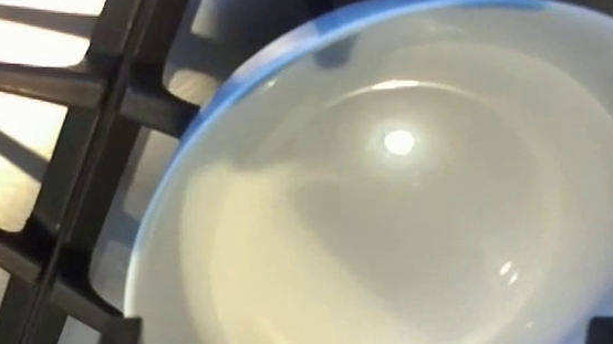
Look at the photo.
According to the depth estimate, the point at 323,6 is 26.8 cm from the camera.
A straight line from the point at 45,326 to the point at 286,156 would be 12.7 cm long.
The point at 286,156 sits 27.9 cm from the camera.
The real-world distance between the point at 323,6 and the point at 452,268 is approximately 10.7 cm.
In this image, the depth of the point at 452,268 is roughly 30.4 cm.
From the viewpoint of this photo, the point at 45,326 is 31.8 cm away.
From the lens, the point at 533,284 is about 30.2 cm away.
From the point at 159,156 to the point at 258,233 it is 6.2 cm.
